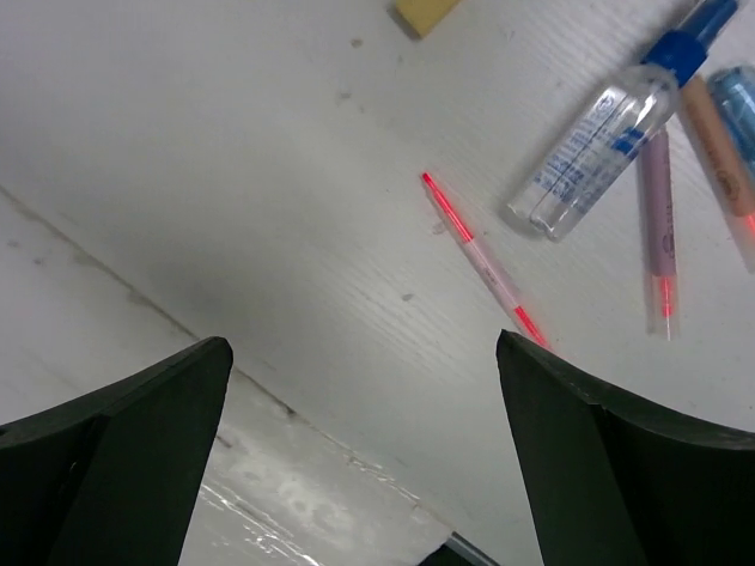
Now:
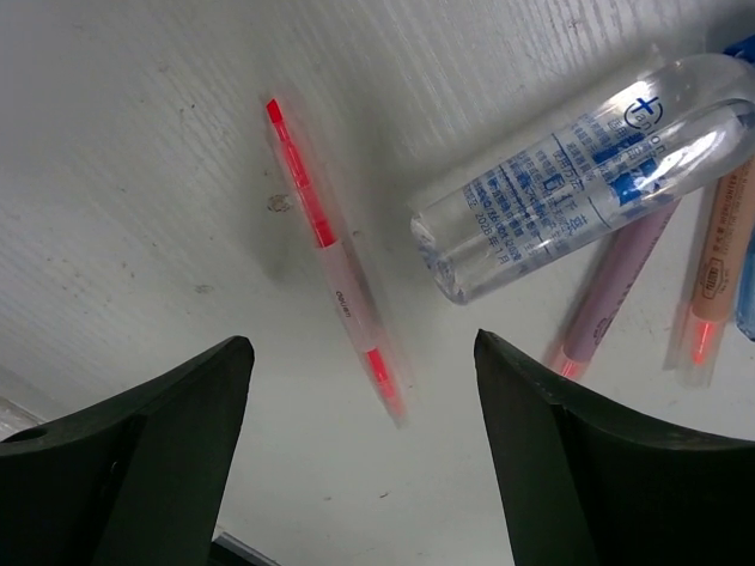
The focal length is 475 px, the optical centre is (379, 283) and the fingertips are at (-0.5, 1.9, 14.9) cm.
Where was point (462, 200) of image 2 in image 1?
[535, 186]
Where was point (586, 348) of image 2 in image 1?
[667, 263]
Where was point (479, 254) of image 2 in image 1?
[555, 208]
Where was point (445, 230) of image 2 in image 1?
[532, 204]
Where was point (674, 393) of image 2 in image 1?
out of view
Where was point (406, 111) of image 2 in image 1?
[491, 157]
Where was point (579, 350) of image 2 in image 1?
[662, 266]
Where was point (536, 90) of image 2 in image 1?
[554, 122]
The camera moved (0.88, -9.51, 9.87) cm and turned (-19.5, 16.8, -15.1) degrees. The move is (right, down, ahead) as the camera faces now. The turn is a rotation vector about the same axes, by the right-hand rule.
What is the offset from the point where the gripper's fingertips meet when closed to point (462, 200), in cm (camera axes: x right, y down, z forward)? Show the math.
In image 1: (535, 186)
Lens distortion: small
Without the rotation = (535, 186) rotated by (19.5, -16.8, 15.1) degrees = (443, 42)
Disparity in y = 42 - 200 = -158 px
Pixels from centre = 42 - 283 = -241 px
Depth = (focal length * move down - pixels from centre * move ahead) / disparity = (475 * (-9.51) - (-241) * 9.87) / (-158) = (-4517.25 - (-2378.67)) / (-158) = -2138.58 / (-158) = 13.5 cm
Right of the camera = (x - centre x) * depth / focal length = (462 - 379) * 13.5 / 475 = 2.4 cm
Down from the camera = (y - centre y) * depth / focal length = (200 - 283) * 13.5 / 475 = -2.4 cm
Offset = (right, down, depth) - fingertips = (2.4, -2.4, 13.5) - (-0.5, 1.9, 14.9) = (2.9, -4.3, -1.4) cm
Between the fingers? no
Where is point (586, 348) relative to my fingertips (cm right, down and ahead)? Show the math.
In image 1: (667, 263)
Lens distortion: small
Without the rotation = (667, 263) rotated by (19.5, -16.8, 15.1) degrees = (526, 161)
Disparity in y = 161 - 348 = -187 px
Pixels from centre = 161 - 283 = -122 px
Depth = (focal length * move down - pixels from centre * move ahead) / disparity = (475 * (-9.51) - (-122) * 9.87) / (-187) = (-4517.25 - (-1204.14)) / (-187) = -3313.11 / (-187) = 17.7 cm
Right of the camera: about 7.9 cm
Down from the camera: about 2.5 cm
Offset = (right, down, depth) - fingertips = (7.9, 2.5, 17.7) - (-0.5, 1.9, 14.9) = (8.4, 0.6, 2.8) cm
Between the fingers? no
